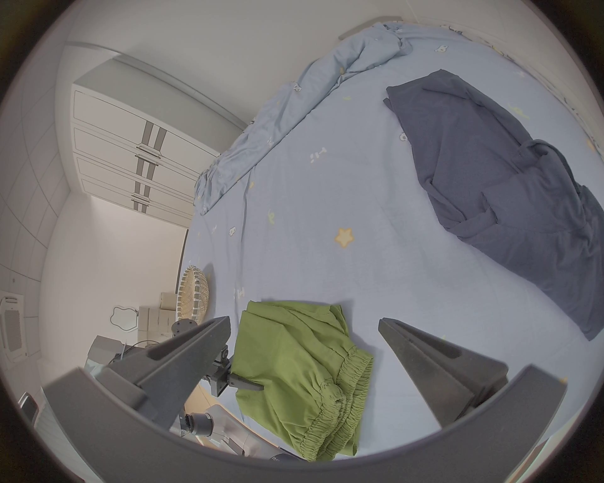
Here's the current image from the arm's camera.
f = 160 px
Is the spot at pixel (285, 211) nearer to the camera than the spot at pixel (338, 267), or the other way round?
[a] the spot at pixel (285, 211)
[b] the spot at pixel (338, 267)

b

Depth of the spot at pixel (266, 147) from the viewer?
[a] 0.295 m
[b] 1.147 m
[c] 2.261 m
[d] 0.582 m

d

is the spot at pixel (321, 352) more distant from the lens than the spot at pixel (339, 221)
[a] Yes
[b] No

b

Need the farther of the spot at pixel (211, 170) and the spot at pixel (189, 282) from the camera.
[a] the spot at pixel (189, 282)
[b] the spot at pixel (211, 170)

b

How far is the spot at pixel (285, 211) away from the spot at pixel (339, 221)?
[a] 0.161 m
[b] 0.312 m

a

